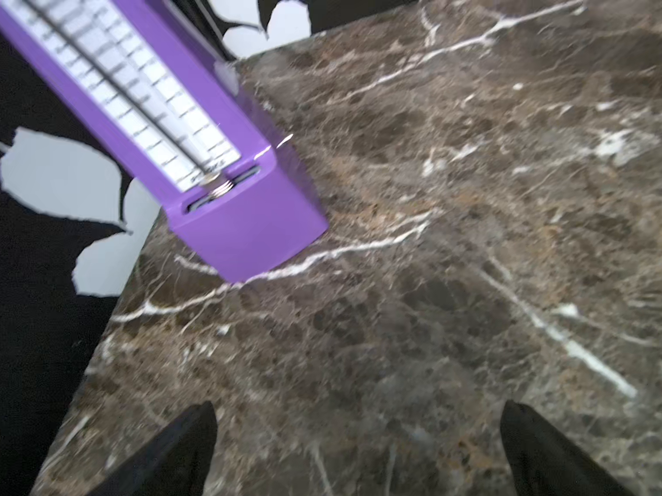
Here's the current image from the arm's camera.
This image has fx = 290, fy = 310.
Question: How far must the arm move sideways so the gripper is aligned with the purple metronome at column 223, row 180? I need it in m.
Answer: Left: 0.089m

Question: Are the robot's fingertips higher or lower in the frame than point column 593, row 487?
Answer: Higher

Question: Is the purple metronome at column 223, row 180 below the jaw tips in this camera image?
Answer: No

